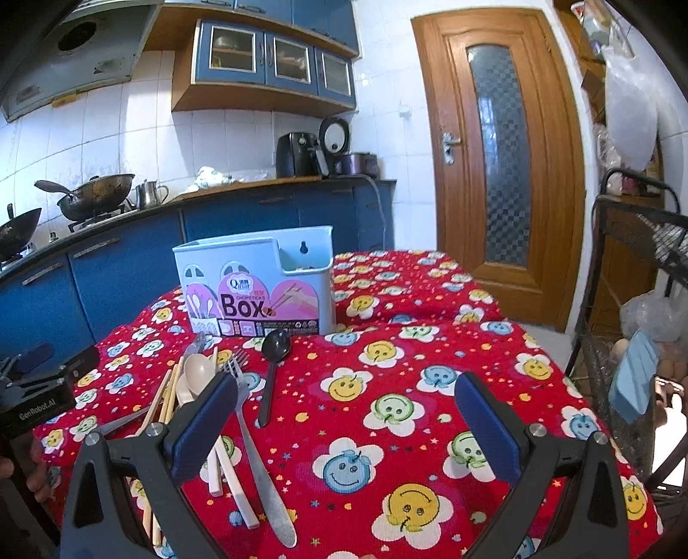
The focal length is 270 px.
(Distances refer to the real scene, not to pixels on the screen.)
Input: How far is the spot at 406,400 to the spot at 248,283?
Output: 190 mm.
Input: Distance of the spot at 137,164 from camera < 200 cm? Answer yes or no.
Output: Yes.
